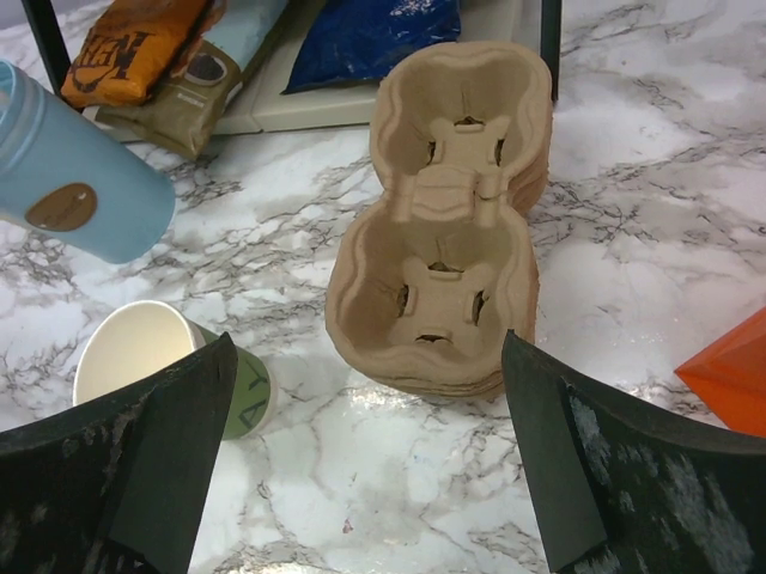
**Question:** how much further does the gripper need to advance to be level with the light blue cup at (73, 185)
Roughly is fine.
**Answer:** approx. 22 centimeters

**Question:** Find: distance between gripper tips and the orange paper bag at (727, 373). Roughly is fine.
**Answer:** approx. 19 centimeters

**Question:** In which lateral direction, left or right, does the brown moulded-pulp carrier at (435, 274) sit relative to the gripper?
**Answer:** right

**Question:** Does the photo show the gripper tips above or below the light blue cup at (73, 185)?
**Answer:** below

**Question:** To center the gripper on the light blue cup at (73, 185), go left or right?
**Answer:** left

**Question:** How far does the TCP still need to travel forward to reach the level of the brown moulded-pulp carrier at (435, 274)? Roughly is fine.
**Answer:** approx. 11 centimeters

